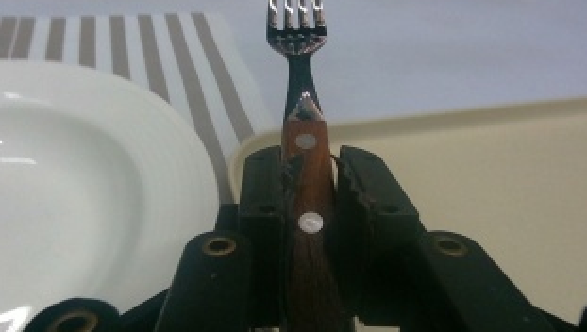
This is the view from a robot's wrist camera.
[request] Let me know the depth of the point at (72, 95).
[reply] 8.1 inches
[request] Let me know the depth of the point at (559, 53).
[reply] 15.4 inches
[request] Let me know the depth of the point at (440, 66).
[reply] 13.5 inches
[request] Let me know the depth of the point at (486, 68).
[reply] 13.8 inches
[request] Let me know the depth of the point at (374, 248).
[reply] 3.1 inches
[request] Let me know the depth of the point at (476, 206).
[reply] 8.9 inches
